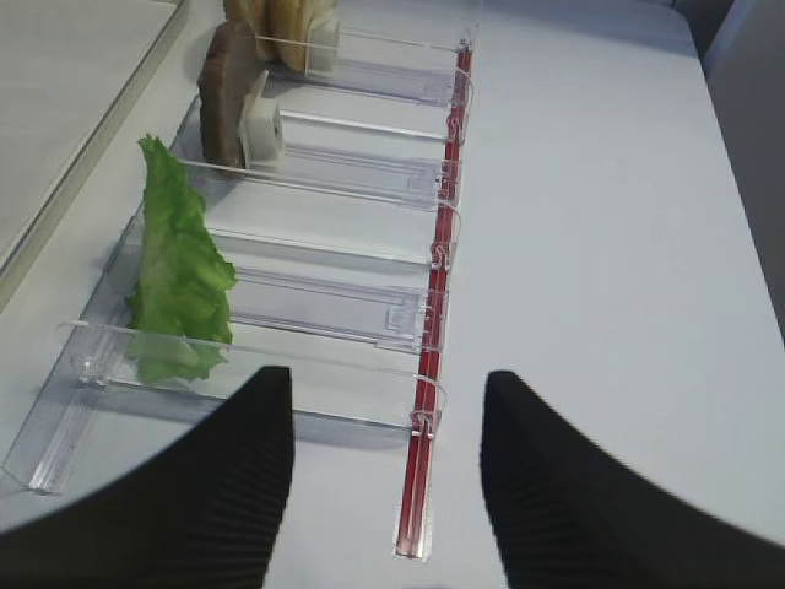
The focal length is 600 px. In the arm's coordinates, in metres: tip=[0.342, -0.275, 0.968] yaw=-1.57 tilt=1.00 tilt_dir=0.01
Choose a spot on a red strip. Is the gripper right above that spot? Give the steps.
Red strip: at (410, 545)
Where the gripper would land: (392, 563)
Gap right in the image: about 0.008 m
Gap up in the image: about 0.008 m
Image right, in the arm's axes = (cos(yaw), sin(yaw)) = (cos(-1.57), sin(-1.57)) = (0.001, -1.000)
Image up, in the arm's axes = (-sin(yaw), cos(yaw)) = (1.000, 0.001)
Move = gap right * image right + gap up * image up = 0.008 * (0.001, -1.000) + 0.008 * (1.000, 0.001) = (0.008, -0.008) m
Goal = tip + move = (0.342, -0.275) + (0.008, -0.008) = (0.350, -0.283) m
Length of the move = sqrt(0.008^2 + (-0.008)^2) = 0.011 m
Lined up (within 0.02 m)? 0.011 < 0.02, so yes
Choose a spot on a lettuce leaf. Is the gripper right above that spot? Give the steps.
Lettuce leaf: at (178, 300)
Where the gripper would land: (392, 563)
Gap right in the image: about -0.097 m
Gap up in the image: about 0.097 m
Image right, in the arm's axes = (cos(yaw), sin(yaw)) = (cos(-1.57), sin(-1.57)) = (0.001, -1.000)
Image up, in the arm's axes = (-sin(yaw), cos(yaw)) = (1.000, 0.001)
Move = gap right * image right + gap up * image up = -0.097 * (0.001, -1.000) + 0.097 * (1.000, 0.001) = (0.097, 0.097) m
Goal = tip + move = (0.342, -0.275) + (0.097, 0.097) = (0.439, -0.178) m
Length of the move = sqrt(0.097^2 + 0.097^2) = 0.137 m
Lined up (within 0.02 m)? 0.137 >= 0.02, so no
